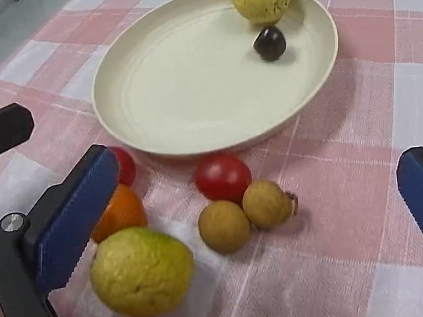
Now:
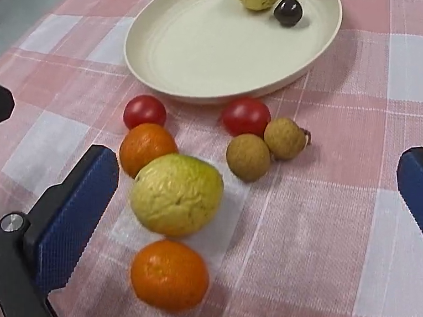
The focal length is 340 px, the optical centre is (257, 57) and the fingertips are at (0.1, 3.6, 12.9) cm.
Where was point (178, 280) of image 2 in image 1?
out of view
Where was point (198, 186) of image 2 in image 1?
[159, 272]
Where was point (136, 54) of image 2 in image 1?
[105, 94]
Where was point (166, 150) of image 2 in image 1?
[130, 218]
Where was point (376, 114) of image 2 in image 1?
[378, 168]
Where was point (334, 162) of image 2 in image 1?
[326, 230]
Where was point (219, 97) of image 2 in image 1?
[192, 154]
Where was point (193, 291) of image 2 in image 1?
out of view
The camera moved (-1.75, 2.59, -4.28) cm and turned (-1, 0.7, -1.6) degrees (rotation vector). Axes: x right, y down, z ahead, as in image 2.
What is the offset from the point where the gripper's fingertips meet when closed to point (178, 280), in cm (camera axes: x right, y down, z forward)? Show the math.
Same point in image 1: out of view, so can't triangulate
Depth ≈ 14.5 cm
Right of the camera ≈ -4.1 cm
Down from the camera ≈ 11.6 cm
Offset = (right, down, depth) - fingertips = (-4.1, 11.6, 14.5) - (0.1, 3.6, 12.9) = (-4.2, 8.0, 1.6) cm
Between the fingers? no
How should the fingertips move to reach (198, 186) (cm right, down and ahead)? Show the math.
Same point in image 1: (159, 272)
Lens distortion: too large to triangulate
Depth ≈ 17.7 cm
Right of the camera ≈ -3.3 cm
Down from the camera ≈ 7.2 cm
Offset = (right, down, depth) - fingertips = (-3.3, 7.2, 17.7) - (0.1, 3.6, 12.9) = (-3.4, 3.6, 4.8) cm
Between the fingers? no
